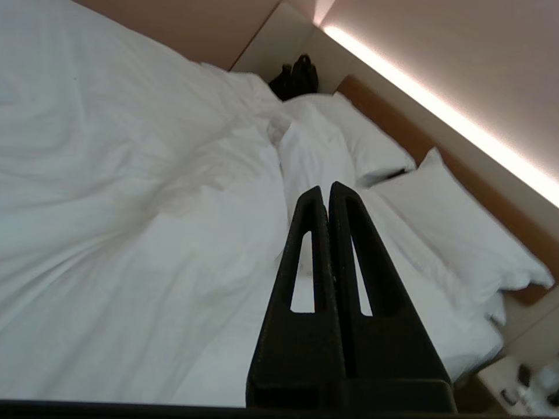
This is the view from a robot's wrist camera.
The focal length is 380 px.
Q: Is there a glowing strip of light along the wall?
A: Yes, a bright strip of light runs along the wall.
Q: I'd like to know which is nearer the camera: the spot at [496, 376] or the headboard at [502, 203].
A: The spot at [496, 376] sits closer.
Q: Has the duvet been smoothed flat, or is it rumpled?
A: The duvet is rumpled, with folds and creases across it.
Q: What depth does the camera see the duvet at [64, 175] at?
A: Somewhere near 1.9ft.
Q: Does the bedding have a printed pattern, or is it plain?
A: The bedding is plain white with no printed pattern.
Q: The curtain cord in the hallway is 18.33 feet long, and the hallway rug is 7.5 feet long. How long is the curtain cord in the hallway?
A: The curtain cord in the hallway is 18.33 feet long.
Q: What distance separates point [485, 304] from the camera?
A: 4.6ft from the camera.
